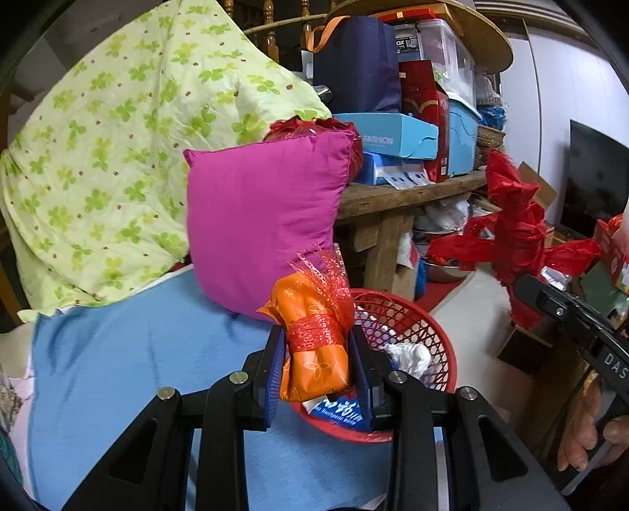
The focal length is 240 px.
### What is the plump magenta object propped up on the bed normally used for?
Resting or supporting the head or back

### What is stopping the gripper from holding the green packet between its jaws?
Nothing; the packet it holds is orange

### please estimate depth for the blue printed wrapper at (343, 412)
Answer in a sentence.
The blue printed wrapper at (343, 412) sits 20.3 cm from the camera.

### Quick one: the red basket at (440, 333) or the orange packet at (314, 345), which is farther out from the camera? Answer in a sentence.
Measured from the camera, the farther of the orange packet at (314, 345) and the red basket at (440, 333) is the red basket.

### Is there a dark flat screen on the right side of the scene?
Yes, there is

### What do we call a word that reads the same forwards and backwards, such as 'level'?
A word that reads the same both ways is called a palindrome.

